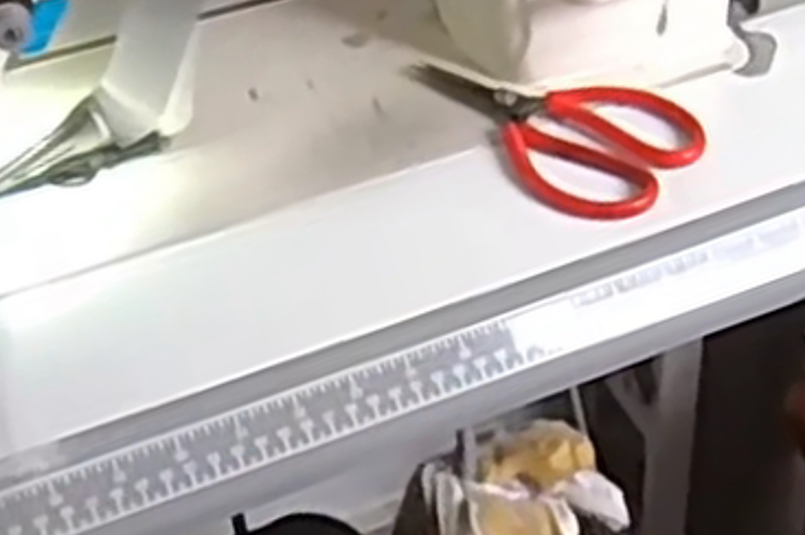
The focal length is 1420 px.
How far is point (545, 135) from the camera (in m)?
0.716
